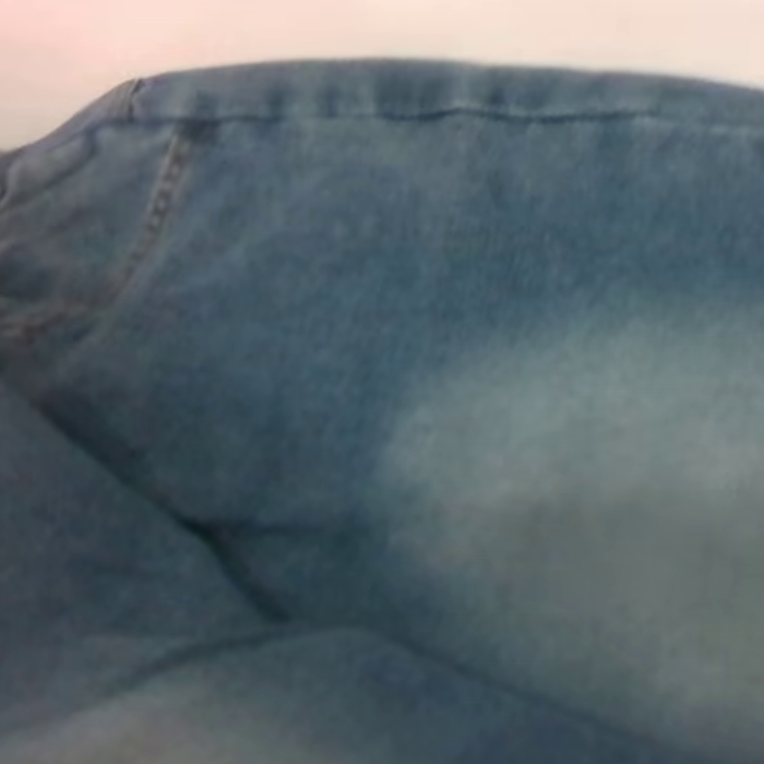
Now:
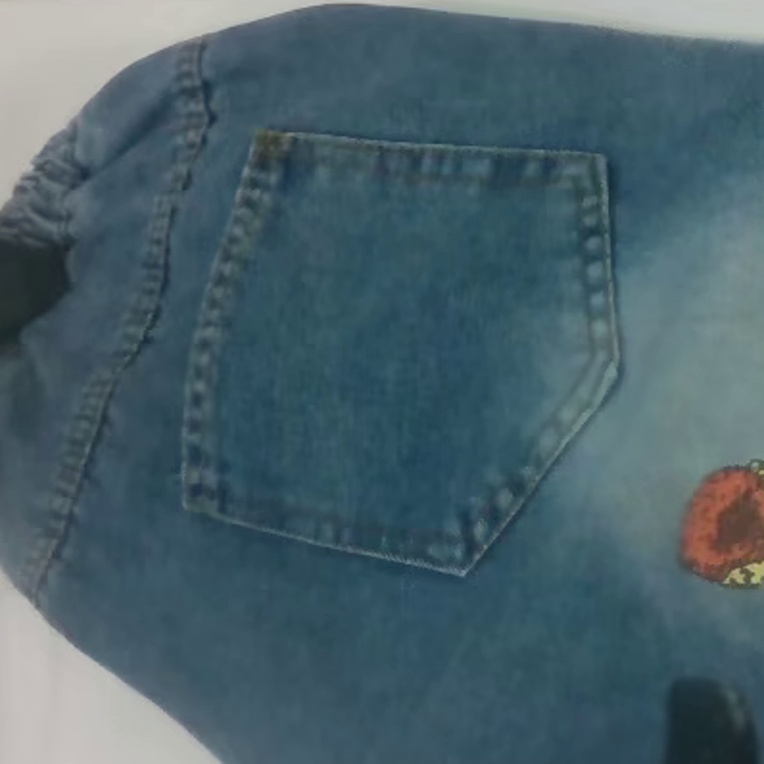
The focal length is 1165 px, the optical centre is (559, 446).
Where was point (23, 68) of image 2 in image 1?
out of view
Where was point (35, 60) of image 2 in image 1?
out of view
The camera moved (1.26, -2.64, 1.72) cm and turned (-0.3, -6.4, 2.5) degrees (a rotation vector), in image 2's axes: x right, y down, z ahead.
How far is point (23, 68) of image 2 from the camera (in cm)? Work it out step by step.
Match in image 1: out of view, so can't triangulate
Depth ≈ 54.9 cm
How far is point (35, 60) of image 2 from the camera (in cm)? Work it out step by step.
Match in image 1: out of view, so can't triangulate
Depth ≈ 54.7 cm
